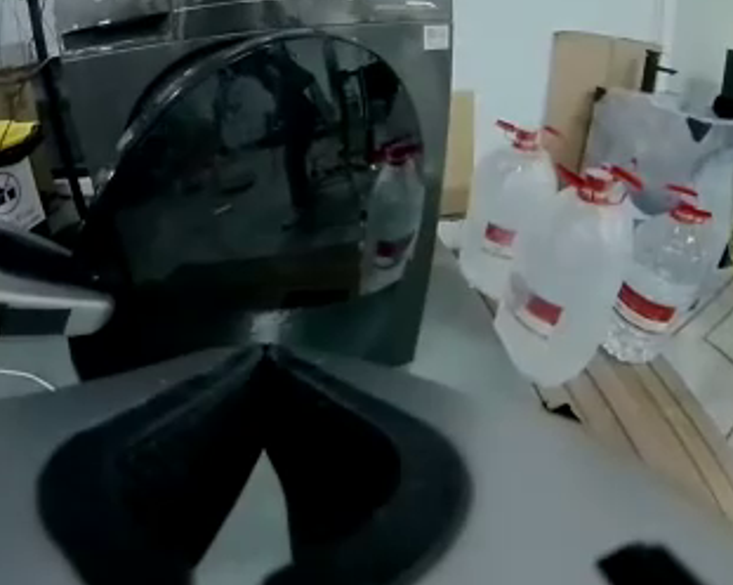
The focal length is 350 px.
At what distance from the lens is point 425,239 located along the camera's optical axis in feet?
2.117

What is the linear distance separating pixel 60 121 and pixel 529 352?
5.161 feet

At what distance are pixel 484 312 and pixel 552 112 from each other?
88.5cm

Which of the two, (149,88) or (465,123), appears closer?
(149,88)

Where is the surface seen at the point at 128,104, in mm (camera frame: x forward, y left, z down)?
(385, 341, -257)

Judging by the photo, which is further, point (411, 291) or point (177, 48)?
point (411, 291)

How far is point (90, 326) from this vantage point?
0.583ft

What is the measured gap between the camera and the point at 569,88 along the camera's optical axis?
4.128 ft

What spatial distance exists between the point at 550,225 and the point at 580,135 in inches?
36.37

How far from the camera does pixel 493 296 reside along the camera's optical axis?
3.960 feet

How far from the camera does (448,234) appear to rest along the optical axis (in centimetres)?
143.5

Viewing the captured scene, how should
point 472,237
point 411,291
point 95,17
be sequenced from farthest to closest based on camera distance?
point 472,237, point 411,291, point 95,17

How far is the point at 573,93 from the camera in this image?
1.271m

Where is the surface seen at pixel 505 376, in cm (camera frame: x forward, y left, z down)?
(94.9, -34.9, 21.8)

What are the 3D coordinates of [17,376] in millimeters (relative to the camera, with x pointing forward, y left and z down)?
(677, 852, 298)

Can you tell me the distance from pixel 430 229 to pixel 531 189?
529 millimetres

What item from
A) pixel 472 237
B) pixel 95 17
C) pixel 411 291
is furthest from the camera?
pixel 472 237

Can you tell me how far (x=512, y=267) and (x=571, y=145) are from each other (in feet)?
2.900

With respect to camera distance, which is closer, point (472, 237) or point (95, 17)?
point (95, 17)

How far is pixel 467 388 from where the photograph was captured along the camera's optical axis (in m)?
0.902

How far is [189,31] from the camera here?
335mm

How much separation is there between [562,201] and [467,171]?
25.66 inches

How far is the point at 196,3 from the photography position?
31.3cm
